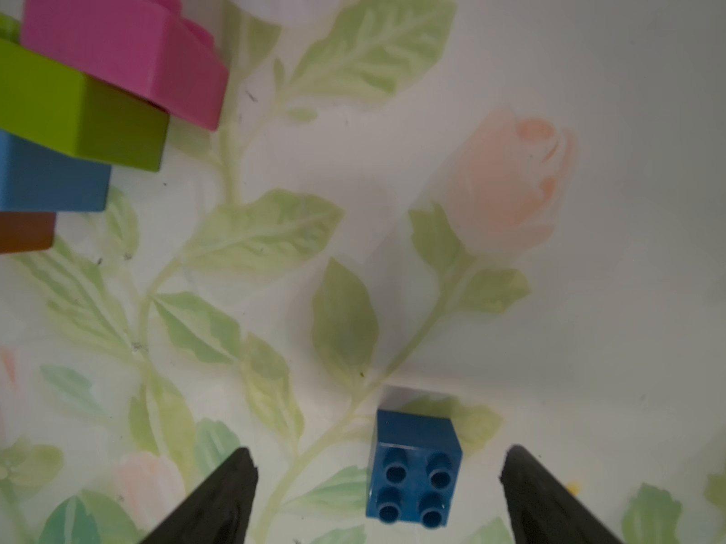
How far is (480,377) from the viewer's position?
4.87 inches

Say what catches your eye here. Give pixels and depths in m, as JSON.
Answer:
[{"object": "tabletop", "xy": [611, 212], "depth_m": 0.110}, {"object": "dark blue brick", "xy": [413, 466], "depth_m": 0.110}]

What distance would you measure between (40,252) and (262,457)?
4.50 inches

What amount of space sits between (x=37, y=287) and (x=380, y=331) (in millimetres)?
133

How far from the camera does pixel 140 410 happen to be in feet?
0.43

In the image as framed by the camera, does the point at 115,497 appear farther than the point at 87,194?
Yes

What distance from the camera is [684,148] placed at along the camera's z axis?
0.11 meters

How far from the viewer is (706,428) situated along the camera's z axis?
0.12 metres

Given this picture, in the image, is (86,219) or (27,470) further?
(27,470)

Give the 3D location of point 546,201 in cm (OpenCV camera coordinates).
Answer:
(6.9, -2.4, 11.1)

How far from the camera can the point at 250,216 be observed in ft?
0.38

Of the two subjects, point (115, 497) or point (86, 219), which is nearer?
point (86, 219)

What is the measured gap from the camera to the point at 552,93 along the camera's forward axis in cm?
10.5

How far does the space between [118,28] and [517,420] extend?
17.6 centimetres

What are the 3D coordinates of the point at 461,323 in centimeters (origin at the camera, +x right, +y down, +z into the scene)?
(4.0, 2.0, 12.0)

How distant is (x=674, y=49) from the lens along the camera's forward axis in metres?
0.10

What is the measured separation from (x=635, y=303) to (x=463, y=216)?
7.8 cm

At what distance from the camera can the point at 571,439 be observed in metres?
0.13
